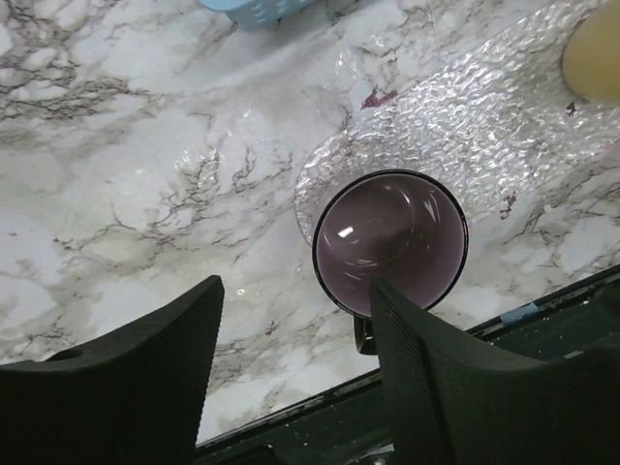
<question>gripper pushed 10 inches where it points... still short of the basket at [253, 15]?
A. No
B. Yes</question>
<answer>A.</answer>
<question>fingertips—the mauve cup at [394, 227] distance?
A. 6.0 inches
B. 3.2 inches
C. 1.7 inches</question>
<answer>A.</answer>
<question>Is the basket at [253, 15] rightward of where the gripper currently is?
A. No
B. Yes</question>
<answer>A.</answer>
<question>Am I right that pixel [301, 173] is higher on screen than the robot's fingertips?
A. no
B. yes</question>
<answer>B.</answer>
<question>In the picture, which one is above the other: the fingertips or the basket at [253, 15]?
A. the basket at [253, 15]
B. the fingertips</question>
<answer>A.</answer>
